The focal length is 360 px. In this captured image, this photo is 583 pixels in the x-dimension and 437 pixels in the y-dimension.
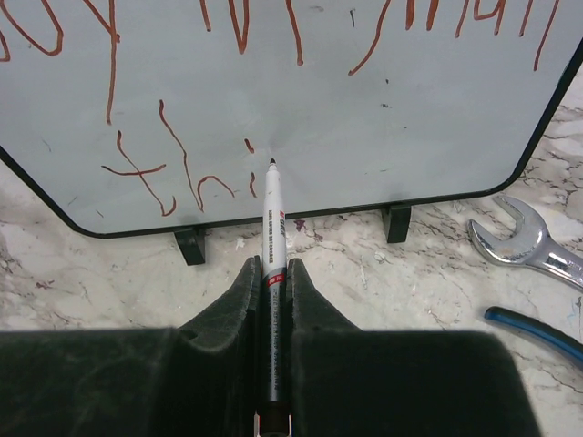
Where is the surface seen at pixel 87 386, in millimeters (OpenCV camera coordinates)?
(-18, 14, 31)

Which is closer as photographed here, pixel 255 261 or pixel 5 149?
pixel 255 261

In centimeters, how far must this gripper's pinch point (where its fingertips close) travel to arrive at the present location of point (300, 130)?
7.1

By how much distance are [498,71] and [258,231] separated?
0.577 feet

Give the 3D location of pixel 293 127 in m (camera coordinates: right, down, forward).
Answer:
(0.000, -0.046, 0.176)

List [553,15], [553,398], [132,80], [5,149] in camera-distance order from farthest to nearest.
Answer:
[553,398], [5,149], [132,80], [553,15]

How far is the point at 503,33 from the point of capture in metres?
0.139

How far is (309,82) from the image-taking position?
157 millimetres

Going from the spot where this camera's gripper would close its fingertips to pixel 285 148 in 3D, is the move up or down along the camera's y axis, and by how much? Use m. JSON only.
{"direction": "up", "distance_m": 0.057}

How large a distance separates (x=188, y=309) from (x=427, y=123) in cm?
19.6

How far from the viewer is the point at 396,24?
0.450 ft

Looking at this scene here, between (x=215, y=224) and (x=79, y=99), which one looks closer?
(x=79, y=99)

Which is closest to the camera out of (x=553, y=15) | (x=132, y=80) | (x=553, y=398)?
(x=553, y=15)

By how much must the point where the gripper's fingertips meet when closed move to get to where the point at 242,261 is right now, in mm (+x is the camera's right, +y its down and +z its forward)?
(-32, 10, 110)

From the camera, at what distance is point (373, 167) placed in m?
0.196

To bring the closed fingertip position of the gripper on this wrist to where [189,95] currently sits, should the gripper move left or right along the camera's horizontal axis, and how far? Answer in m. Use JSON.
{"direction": "left", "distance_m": 0.042}

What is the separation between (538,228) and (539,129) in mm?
94

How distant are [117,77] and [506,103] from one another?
0.580 ft

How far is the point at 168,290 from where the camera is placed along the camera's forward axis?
0.846 ft

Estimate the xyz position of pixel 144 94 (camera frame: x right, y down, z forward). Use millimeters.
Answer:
(-69, -59, 164)

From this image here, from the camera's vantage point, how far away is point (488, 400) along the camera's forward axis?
0.030 m

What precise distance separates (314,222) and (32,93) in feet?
0.587

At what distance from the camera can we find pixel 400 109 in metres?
0.166

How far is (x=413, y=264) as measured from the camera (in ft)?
0.815

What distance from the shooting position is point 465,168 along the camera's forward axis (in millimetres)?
195

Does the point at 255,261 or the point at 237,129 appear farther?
the point at 237,129

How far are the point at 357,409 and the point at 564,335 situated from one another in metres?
0.249
